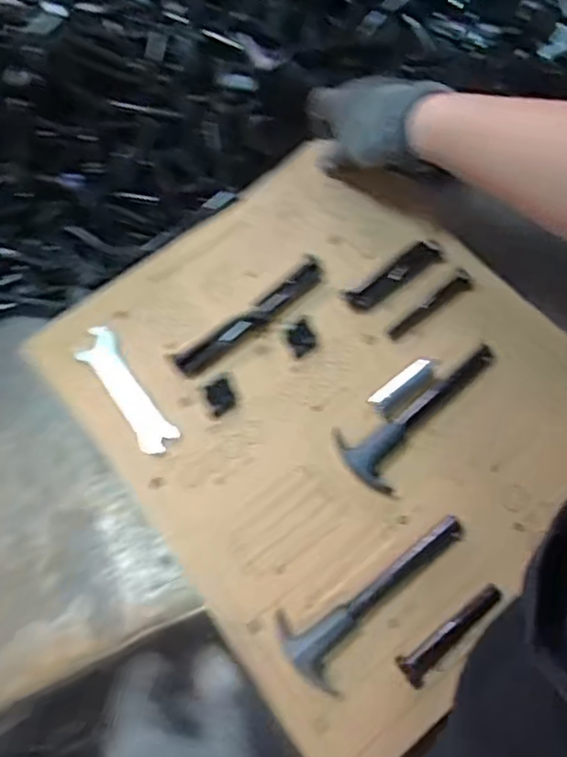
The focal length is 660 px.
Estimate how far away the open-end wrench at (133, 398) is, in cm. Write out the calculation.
Edge pixels: (87, 331), (168, 446)
Physical span parallel to the image plane ≈ 10.0 cm
Apparent span = √((168 - 87)² + (446 - 331)²) = 141 px
Distance = focal length × physical span / apparent span = 660 × 10.0 / 141 = 46.8 cm
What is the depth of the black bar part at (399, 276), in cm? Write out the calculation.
Edge pixels: (350, 306), (437, 246)
Physical span parallel to the image plane ≈ 8.0 cm
Apparent span = √((437 - 350)² + (306 - 246)²) = 106 px
Distance = focal length × physical span / apparent span = 660 × 8.0 / 106 = 49.8 cm
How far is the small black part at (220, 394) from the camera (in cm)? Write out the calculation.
Edge pixels: (213, 380), (227, 412)
Physical span parallel to the image plane ≈ 2.5 cm
Apparent span = √((227 - 213)² + (412 - 380)²) = 35 px
Distance = focal length × physical span / apparent span = 660 × 2.5 / 35 = 47.1 cm
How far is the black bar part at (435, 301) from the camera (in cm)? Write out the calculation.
Edge pixels: (392, 340), (468, 275)
Physical span parallel to the image plane ≈ 7.4 cm
Apparent span = √((468 - 392)² + (340 - 275)²) = 100 px
Distance = focal length × physical span / apparent span = 660 × 7.4 / 100 = 48.8 cm
